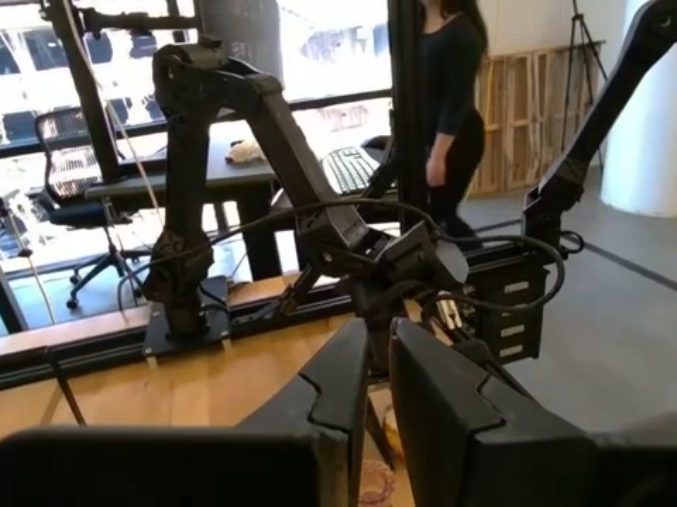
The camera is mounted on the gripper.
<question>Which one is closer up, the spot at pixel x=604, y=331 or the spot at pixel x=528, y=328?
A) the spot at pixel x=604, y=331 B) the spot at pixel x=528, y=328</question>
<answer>B</answer>
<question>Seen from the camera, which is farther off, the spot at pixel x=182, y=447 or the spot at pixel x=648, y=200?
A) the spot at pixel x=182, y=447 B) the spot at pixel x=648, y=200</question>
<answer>B</answer>
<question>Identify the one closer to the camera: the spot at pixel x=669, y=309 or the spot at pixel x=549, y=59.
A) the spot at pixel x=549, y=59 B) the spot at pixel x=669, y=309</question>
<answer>B</answer>
